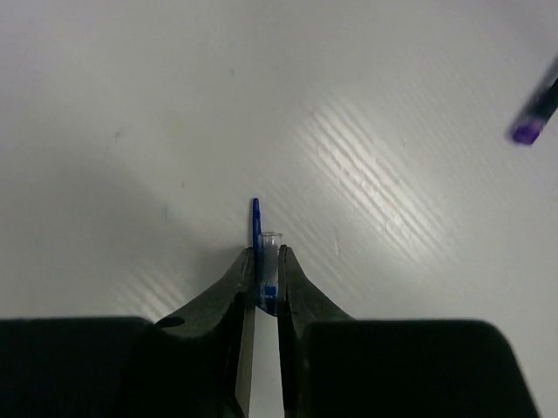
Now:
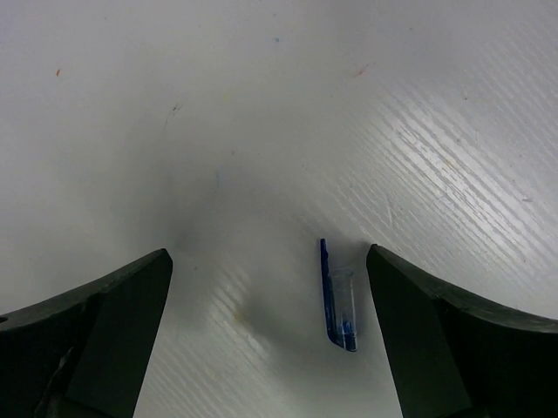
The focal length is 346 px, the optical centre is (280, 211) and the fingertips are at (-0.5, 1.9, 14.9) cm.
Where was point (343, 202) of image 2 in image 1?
[294, 237]
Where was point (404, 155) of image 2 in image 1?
[350, 193]
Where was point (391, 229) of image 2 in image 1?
[338, 262]
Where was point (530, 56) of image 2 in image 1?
[454, 112]
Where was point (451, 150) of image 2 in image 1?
[390, 190]
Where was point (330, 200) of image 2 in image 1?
[281, 236]
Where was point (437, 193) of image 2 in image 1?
[378, 228]
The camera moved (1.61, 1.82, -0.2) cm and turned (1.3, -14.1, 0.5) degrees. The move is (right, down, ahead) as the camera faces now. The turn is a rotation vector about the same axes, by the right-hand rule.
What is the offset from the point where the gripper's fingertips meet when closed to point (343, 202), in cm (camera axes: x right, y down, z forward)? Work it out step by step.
Match in image 1: (294, 237)
Lens distortion: small
Corrected for the turn = (294, 237) rotated by (-1.3, 14.1, -0.5) degrees = (382, 246)
Disparity in y = 246 − 202 = 44 px
Pixels from centre = 246 − 211 = 35 px
Depth = (focal length × move down − pixels from centre × move ahead) / disparity = (346 × 1.82 − 35 × (-0.2)) / 44 = (629.72 − (-7)) / 44 = 636.72 / 44 = 14.5 cm
Right of the camera = (x − centre x) × depth / focal length = (343 − 280) × 14.5 / 346 = 2.6 cm
Down from the camera = (y − centre y) × depth / focal length = (202 − 211) × 14.5 / 346 = -0.4 cm
Offset = (right, down, depth) − fingertips = (2.6, -0.4, 14.5) − (-0.5, 1.9, 14.9) = (3.1, -2.3, -0.4) cm
Between the fingers? maybe
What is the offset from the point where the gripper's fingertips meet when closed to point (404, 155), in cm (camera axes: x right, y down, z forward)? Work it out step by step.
Match in image 1: (350, 193)
Lens distortion: small
Corrected for the turn = (350, 193) rotated by (-1.3, 14.1, -0.5) degrees = (445, 199)
Disparity in y = 199 − 155 = 44 px
Pixels from centre = 199 − 211 = -12 px
Depth = (focal length × move down − pixels from centre × move ahead) / disparity = (346 × 1.82 − (-12) × (-0.2)) / 44 = (629.72 − 2.4) / 44 = 627.32 / 44 = 14.3 cm
Right of the camera = (x − centre x) × depth / focal length = (404 − 280) × 14.3 / 346 = 5.1 cm
Down from the camera = (y − centre y) × depth / focal length = (155 − 211) × 14.3 / 346 = -2.3 cm
Offset = (right, down, depth) − fingertips = (5.1, -2.3, 14.3) − (-0.5, 1.9, 14.9) = (5.6, -4.2, -0.6) cm
Between the fingers? no
